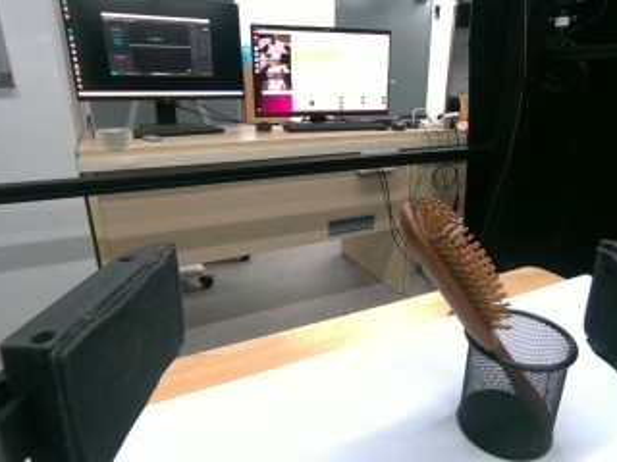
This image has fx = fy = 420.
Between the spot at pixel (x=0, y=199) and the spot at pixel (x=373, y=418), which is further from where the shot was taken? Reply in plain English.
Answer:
The spot at pixel (x=0, y=199) is further away.
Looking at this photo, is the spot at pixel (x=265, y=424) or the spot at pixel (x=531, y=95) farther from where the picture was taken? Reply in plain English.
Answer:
My answer is the spot at pixel (x=531, y=95).
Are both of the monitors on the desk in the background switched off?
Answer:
No, both monitors are switched on.
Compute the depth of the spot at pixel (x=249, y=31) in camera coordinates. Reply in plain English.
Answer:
165 centimetres from the camera.
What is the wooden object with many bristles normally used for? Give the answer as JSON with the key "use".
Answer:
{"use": "brushing and detangling hair"}
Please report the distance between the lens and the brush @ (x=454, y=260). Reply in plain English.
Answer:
I'd say 29 centimetres.
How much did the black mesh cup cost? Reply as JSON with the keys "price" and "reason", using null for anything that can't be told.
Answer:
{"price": null, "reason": "The photo doesn't show what the cup cost."}
